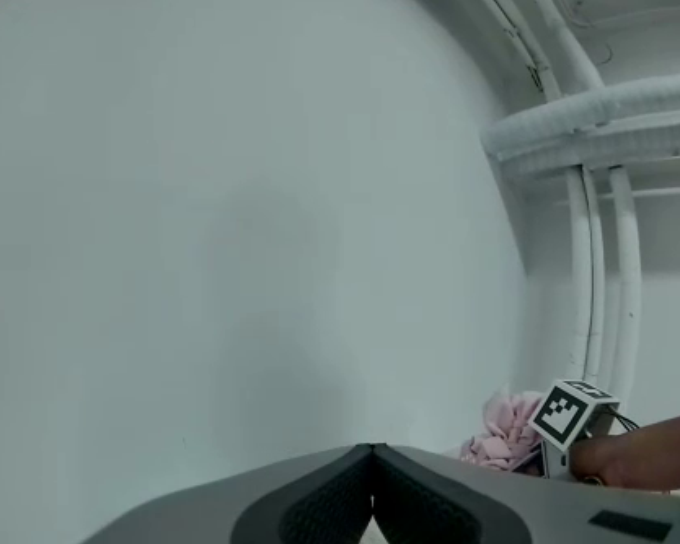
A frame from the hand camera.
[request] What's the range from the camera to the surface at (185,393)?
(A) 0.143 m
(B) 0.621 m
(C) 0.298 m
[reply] (C)
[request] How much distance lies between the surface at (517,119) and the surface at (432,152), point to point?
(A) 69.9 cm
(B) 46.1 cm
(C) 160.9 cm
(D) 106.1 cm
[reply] (B)
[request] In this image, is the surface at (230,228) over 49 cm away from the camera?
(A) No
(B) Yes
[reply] (A)
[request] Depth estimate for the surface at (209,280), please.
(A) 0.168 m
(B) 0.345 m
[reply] (B)
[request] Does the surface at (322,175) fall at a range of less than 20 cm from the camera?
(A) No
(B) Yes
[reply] (A)
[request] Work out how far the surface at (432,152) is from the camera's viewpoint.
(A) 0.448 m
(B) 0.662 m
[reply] (B)
